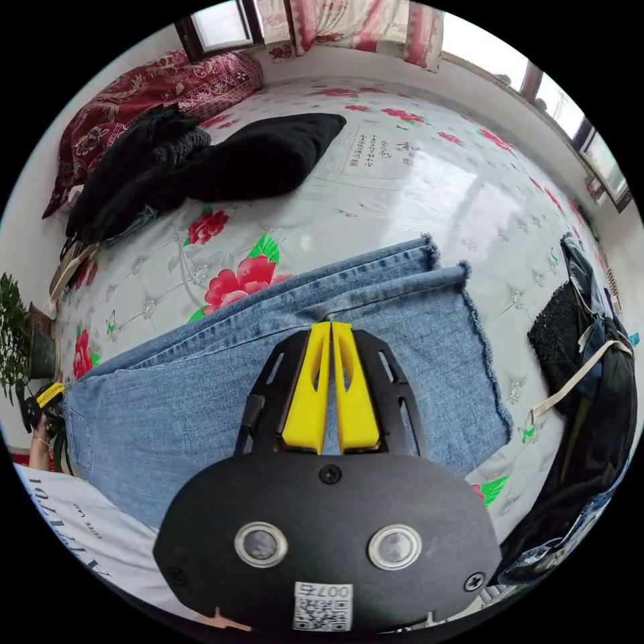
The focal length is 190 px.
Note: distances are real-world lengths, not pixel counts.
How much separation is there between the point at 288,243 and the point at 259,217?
8.4 cm

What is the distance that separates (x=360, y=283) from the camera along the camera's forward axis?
21.9cm

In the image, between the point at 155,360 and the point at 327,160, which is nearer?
the point at 155,360

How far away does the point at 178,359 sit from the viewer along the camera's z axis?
8.31 inches

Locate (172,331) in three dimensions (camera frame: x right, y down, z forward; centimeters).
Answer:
(-21.2, 0.3, 21.7)

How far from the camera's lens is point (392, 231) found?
25.3 centimetres

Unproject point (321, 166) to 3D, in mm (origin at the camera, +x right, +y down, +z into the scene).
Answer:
(-2, -330, 297)

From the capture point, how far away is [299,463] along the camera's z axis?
0.154 feet

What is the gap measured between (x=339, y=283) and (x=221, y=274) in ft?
0.588

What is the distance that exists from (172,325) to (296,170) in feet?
1.016

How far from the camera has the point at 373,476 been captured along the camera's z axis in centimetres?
4.3

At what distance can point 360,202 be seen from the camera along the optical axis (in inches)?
10.56

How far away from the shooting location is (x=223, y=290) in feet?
0.816

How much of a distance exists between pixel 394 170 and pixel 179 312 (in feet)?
1.574

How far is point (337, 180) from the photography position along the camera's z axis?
284mm

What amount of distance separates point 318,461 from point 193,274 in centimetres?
32.6

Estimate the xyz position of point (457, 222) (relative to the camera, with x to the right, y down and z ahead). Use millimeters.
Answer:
(243, -192, 255)

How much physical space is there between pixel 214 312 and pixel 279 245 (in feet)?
0.439

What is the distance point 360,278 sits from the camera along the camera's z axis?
22.0cm
